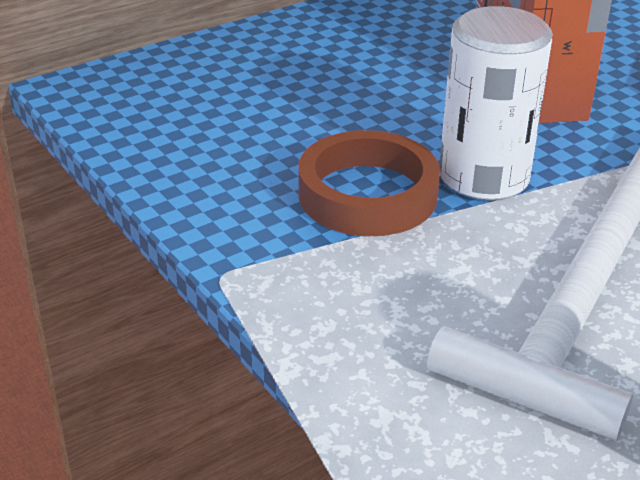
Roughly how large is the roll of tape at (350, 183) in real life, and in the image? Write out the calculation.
Real span ≈ 9.6 cm
Edge pixels: (298, 183), (438, 183)
Apparent span = 438 − 298 = 140 px
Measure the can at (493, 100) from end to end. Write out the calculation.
Real span ≈ 13.3 cm
Edge pixels: (483, 200), (504, 7)
Apparent span = √((504 − 483)² + (200 − 7)²) = 194 px
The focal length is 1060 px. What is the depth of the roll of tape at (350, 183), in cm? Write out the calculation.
Distance from the camera = focal length × real span ÷ apparent span = 1060 × 9.6 ÷ 140 = 72.7 cm
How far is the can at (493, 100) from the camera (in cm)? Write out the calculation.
Distance from the camera = focal length × real span ÷ apparent span = 1060 × 13.3 ÷ 194 = 72.7 cm
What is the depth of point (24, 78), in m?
0.890
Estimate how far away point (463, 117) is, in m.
0.718
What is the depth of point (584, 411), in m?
0.563
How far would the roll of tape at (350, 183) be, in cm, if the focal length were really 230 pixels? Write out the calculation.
Distance from the camera = focal length × real span ÷ apparent span = 230 × 9.6 ÷ 140 = 15.8 cm
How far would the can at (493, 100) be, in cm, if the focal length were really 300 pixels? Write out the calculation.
Distance from the camera = focal length × real span ÷ apparent span = 300 × 13.3 ÷ 194 = 20.6 cm
